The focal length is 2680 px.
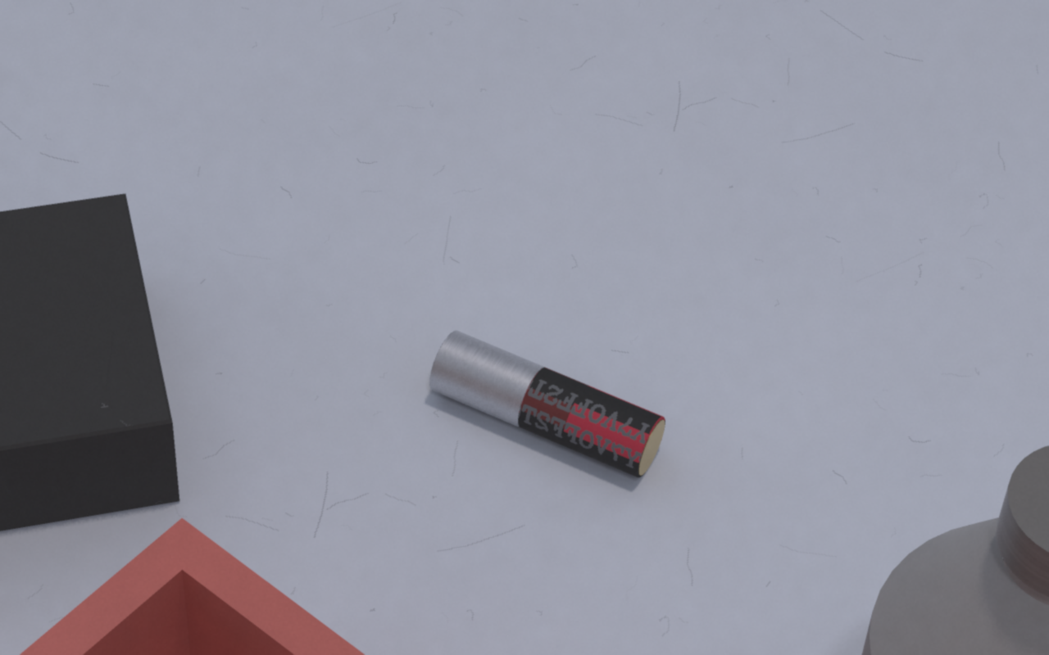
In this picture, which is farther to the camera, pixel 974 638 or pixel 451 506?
pixel 451 506

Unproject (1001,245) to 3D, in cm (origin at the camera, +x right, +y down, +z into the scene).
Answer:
(14.3, -2.5, 80.5)

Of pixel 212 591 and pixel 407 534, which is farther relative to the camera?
pixel 407 534

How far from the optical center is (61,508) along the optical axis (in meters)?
0.718

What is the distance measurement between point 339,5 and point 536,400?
0.614ft

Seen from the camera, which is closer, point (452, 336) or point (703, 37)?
point (452, 336)

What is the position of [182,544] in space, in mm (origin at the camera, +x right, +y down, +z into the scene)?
(-80, 51, 627)

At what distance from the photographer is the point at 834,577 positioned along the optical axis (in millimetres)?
721

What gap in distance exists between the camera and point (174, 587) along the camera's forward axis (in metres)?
0.624

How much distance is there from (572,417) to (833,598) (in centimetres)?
8.6

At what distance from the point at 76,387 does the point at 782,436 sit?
0.197 meters

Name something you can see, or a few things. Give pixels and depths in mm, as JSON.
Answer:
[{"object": "battery", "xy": [547, 403], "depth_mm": 736}]

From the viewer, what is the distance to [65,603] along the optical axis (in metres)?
0.705

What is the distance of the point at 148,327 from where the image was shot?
0.722 meters

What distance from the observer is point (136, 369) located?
713 mm

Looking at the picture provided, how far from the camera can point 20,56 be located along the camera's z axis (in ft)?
2.756

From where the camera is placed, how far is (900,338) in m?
0.779

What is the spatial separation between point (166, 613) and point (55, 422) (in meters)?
0.092
